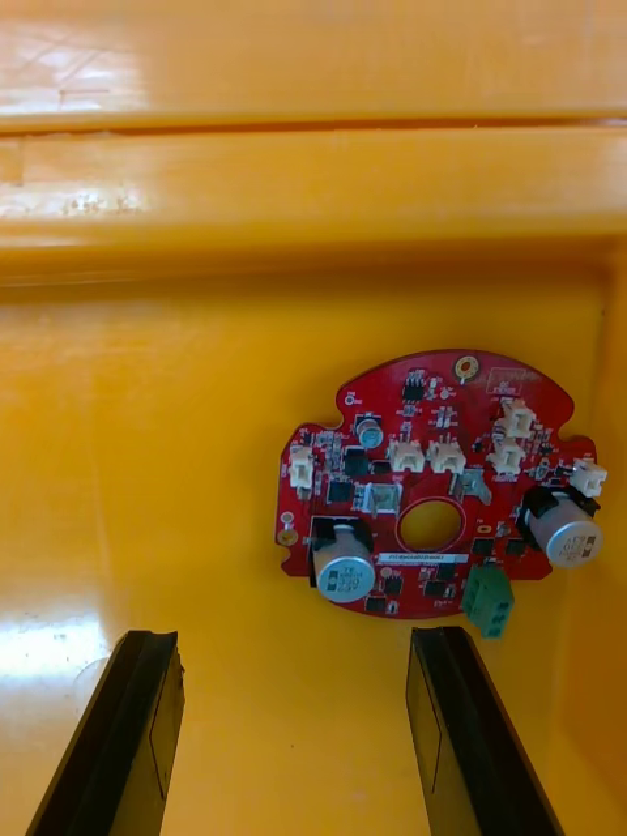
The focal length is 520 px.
what is distance of the red circuit board to the camera
1. 0.14 m
2. 0.08 m

1

how far away is the green connector from the camera in this shot
1. 0.15 m
2. 0.06 m
3. 0.10 m
4. 0.04 m

1

